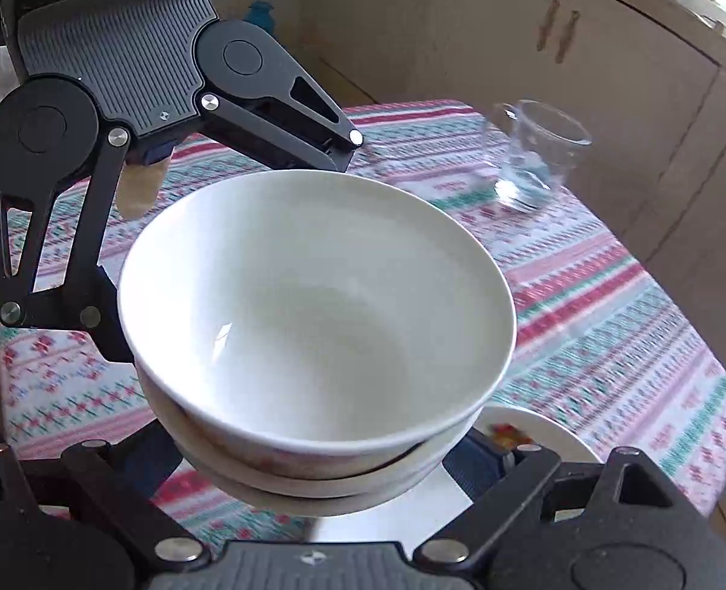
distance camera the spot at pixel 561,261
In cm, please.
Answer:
37.9 centimeters.
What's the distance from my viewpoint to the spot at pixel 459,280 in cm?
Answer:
13.6 centimeters.
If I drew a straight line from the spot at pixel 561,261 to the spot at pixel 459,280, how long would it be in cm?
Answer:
28.6 centimeters.
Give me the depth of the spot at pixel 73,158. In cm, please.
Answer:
11.7 centimeters.
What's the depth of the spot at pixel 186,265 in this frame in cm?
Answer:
12.9 centimeters.
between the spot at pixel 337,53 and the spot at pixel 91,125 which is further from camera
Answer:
The spot at pixel 337,53.
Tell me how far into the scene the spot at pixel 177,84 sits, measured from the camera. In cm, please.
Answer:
13.9 centimeters.
